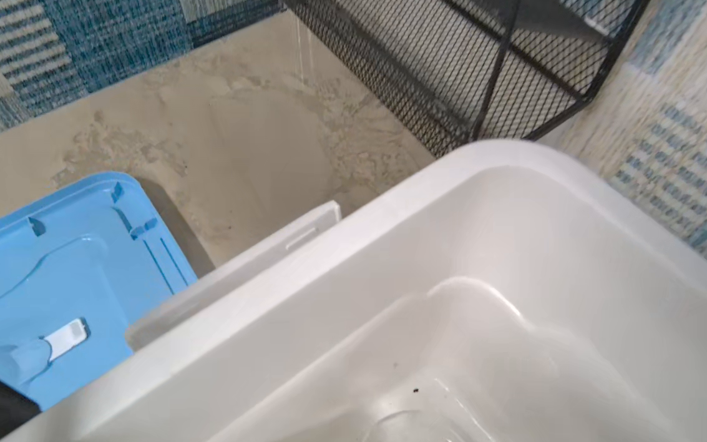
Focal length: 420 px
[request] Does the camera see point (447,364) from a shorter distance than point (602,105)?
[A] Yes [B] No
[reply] [A] Yes
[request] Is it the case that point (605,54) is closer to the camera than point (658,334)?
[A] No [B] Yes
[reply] [A] No
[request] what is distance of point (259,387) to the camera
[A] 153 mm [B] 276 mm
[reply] [A] 153 mm
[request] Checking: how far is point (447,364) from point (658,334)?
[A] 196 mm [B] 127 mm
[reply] [B] 127 mm
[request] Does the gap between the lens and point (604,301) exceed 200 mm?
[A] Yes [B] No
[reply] [B] No
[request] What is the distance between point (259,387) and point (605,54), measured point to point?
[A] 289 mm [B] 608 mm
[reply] [A] 289 mm
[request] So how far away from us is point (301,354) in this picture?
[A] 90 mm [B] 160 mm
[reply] [B] 160 mm
